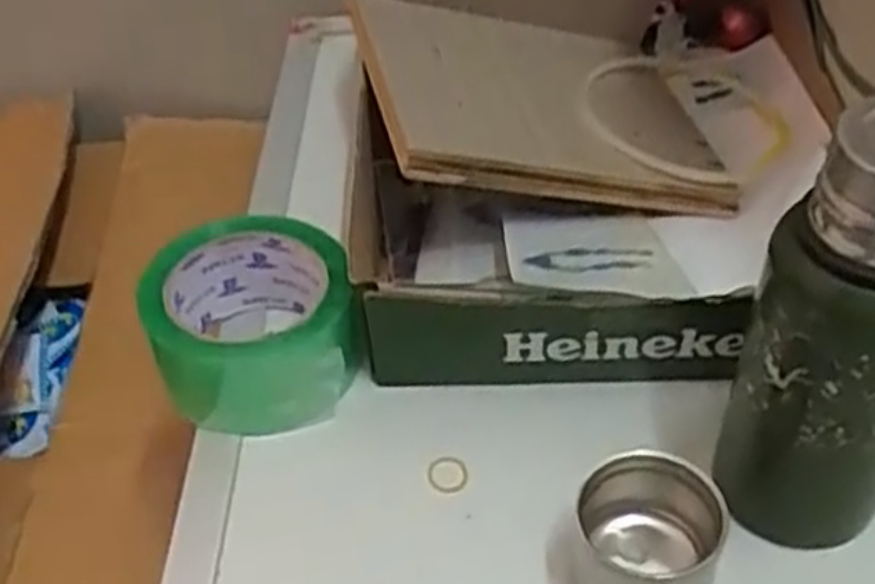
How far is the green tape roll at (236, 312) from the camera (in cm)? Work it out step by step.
Endpoints: (140, 322), (362, 323)
Real size ≈ 11.4 cm
Apparent size = √((362 - 140)² + (323 - 322)²) = 222 px
Focal length ≈ 1040 px
Depth = focal length · real size / apparent size = 1040 · 11.4 / 222 = 53.4 cm
